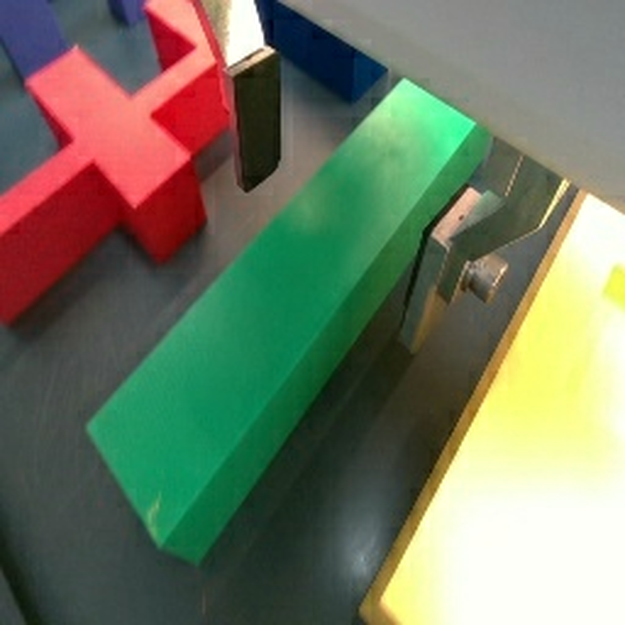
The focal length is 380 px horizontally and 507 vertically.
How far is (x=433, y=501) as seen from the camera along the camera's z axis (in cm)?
8.5

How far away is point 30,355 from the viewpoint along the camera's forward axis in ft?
0.54

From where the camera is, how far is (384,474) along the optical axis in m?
0.14

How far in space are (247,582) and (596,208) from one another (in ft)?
0.47

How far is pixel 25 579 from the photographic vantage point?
0.13 meters

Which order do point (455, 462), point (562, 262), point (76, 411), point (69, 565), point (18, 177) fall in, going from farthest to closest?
point (18, 177) → point (76, 411) → point (69, 565) → point (562, 262) → point (455, 462)

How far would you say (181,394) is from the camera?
0.380 feet

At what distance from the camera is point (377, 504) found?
13.6cm

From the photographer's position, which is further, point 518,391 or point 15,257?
point 15,257

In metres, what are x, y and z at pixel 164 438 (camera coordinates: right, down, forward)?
(-0.041, 0.027, 0.111)

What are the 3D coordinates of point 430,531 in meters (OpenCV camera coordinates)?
(0.027, 0.035, 0.082)

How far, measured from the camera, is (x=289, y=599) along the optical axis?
12.5cm

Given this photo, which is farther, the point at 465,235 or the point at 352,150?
the point at 352,150

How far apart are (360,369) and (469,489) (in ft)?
0.24

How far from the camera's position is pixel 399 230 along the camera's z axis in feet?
0.46

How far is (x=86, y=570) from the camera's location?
0.13 metres

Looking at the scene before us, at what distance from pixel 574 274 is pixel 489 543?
0.214 feet

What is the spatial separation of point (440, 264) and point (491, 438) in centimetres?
4.4

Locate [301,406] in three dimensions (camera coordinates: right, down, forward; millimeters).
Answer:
(-1, 25, 141)

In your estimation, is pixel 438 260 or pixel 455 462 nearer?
pixel 455 462

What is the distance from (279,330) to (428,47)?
0.07m

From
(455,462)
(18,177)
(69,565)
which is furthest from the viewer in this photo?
(18,177)

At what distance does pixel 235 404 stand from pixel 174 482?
0.02 meters
